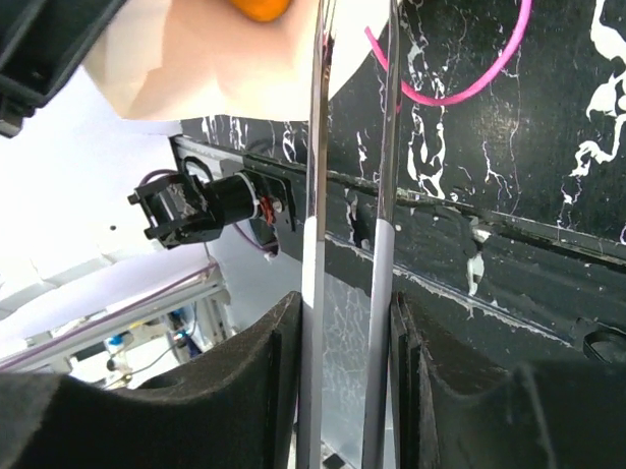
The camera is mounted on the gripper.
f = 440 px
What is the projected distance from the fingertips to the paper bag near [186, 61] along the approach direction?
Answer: 6.7 in
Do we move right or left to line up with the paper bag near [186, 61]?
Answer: Left
